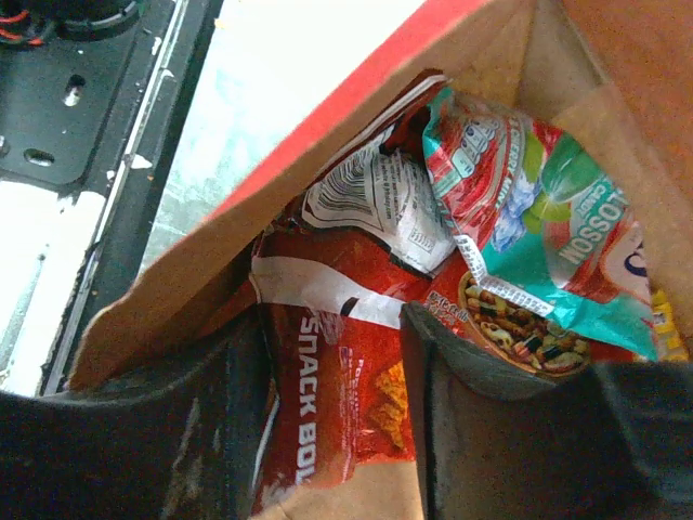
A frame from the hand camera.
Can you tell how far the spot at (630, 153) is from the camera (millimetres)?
250 mm.
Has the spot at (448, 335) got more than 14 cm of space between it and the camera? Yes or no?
No.
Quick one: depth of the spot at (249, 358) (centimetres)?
11.5 cm.
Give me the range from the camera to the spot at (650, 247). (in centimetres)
26.2 cm.
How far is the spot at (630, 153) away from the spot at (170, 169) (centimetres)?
26.1 cm.
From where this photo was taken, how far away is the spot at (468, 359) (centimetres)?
9.0 cm.
